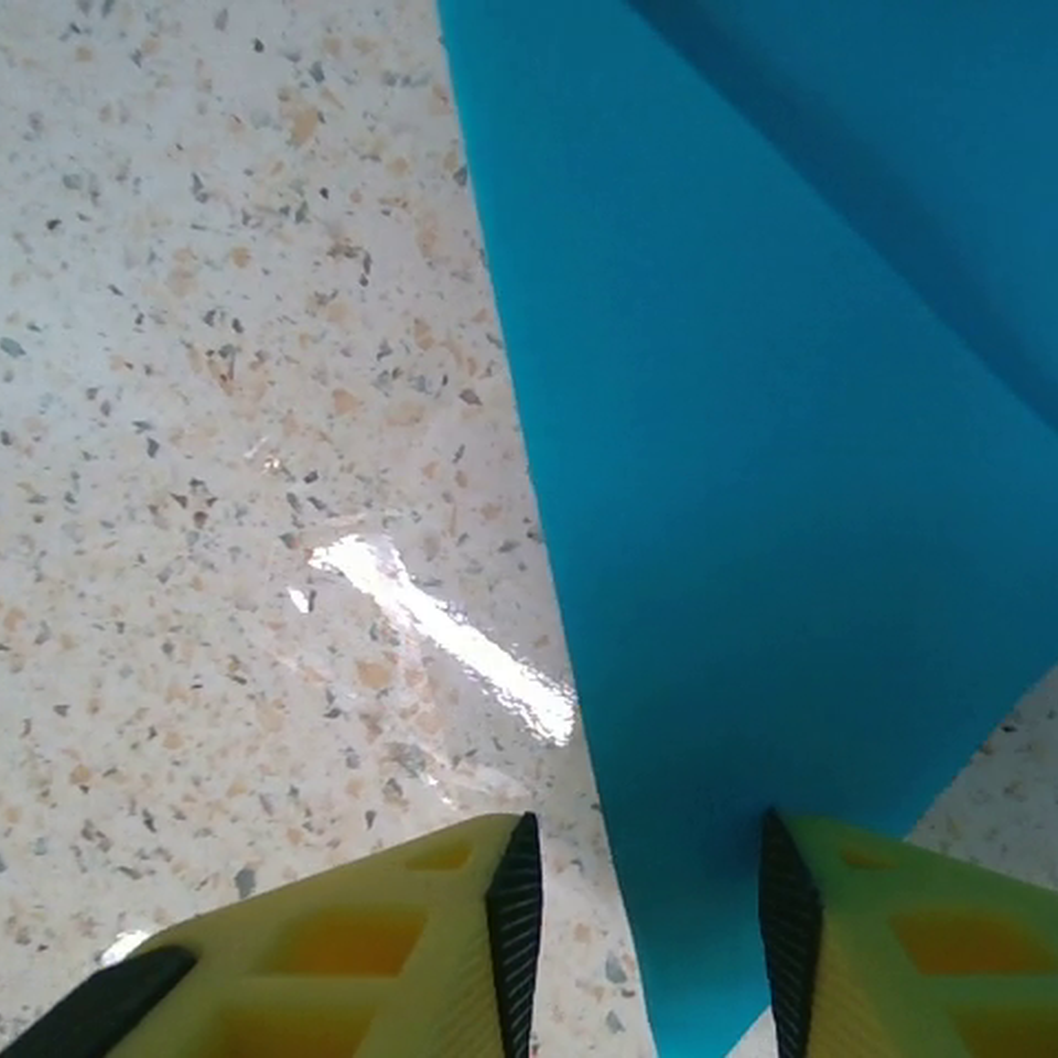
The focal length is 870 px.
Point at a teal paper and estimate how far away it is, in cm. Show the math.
Position in the image: (827, 545)
Endpoints: (547, 534), (1050, 430)
Size in the image = √((1050 − 547)² + (534 − 430)²) = 514 px
Actual size ≈ 6.1 cm
Depth = focal length × actual size / size in the image = 870 × 6.1 / 514 = 10.3 cm
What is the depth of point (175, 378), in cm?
12.6
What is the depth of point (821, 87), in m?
0.100
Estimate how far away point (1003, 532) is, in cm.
9.9
